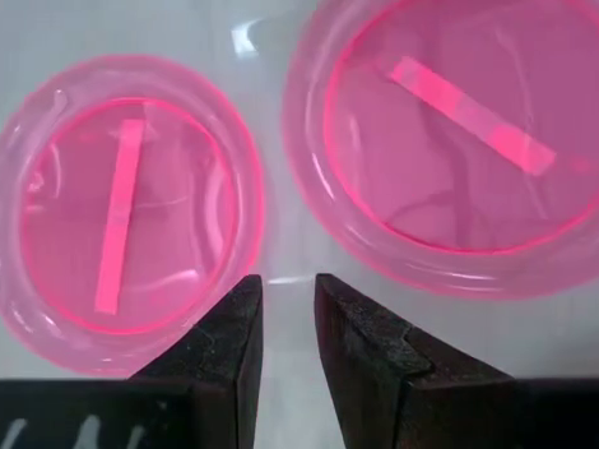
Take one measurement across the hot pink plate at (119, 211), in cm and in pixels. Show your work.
Real size ≈ 16.4 cm
Edges: (4, 318), (224, 98)
Size in the image = sqrt((224 - 4)^2 + (318 - 98)^2) = 311 px
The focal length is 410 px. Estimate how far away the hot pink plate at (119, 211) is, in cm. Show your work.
Distance from the camera = focal length * real size / size in the image = 410 * 16.4 / 311 = 21.6 cm
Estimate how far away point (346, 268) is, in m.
0.180
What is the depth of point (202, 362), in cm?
6.2
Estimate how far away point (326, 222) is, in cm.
18.3
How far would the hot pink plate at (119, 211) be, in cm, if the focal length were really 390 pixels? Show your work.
Distance from the camera = focal length * real size / size in the image = 390 * 16.4 / 311 = 20.6 cm
